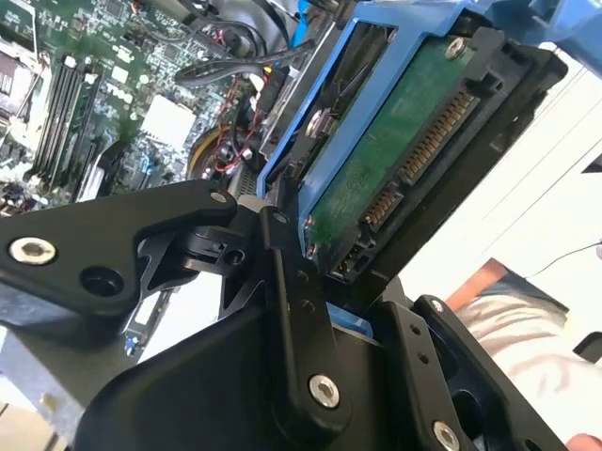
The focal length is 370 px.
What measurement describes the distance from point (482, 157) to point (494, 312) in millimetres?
795

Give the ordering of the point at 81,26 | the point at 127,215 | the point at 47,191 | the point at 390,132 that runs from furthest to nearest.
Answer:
1. the point at 47,191
2. the point at 81,26
3. the point at 390,132
4. the point at 127,215

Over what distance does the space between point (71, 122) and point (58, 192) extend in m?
0.09

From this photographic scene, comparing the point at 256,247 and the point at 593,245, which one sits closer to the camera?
the point at 256,247

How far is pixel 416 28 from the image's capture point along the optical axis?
4.27 inches

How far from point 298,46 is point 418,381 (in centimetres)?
23.9

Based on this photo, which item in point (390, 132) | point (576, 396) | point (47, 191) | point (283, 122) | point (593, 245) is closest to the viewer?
point (390, 132)

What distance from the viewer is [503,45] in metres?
0.08

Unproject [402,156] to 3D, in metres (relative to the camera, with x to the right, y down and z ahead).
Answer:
(0.027, -0.018, 0.098)

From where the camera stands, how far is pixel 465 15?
9.5 centimetres

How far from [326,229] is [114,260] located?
0.07 m

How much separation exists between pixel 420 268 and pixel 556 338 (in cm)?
48.3

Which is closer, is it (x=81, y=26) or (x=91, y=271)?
(x=91, y=271)

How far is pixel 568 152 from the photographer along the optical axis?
0.43 metres

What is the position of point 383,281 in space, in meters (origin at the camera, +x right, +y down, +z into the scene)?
(0.024, 0.017, 0.108)

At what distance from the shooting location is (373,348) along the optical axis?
9.4 centimetres

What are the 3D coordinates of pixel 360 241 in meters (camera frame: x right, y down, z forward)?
(0.017, 0.005, 0.105)

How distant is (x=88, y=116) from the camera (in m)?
0.39

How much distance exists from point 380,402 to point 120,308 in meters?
0.06

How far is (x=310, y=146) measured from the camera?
0.16 metres

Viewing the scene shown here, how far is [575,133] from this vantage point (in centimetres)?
41.7

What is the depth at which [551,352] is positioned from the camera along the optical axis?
74.4 cm

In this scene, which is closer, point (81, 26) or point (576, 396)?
point (81, 26)
